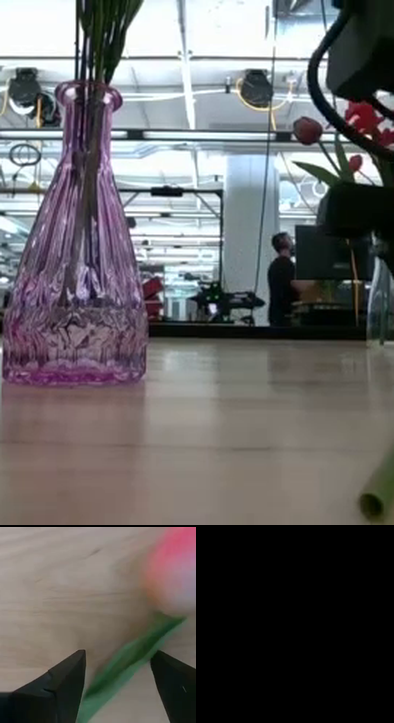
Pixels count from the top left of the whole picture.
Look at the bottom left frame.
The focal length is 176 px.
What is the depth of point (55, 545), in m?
0.085
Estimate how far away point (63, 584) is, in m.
0.089
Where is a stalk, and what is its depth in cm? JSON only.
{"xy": [132, 657], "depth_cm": 9.5}
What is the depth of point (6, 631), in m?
0.101
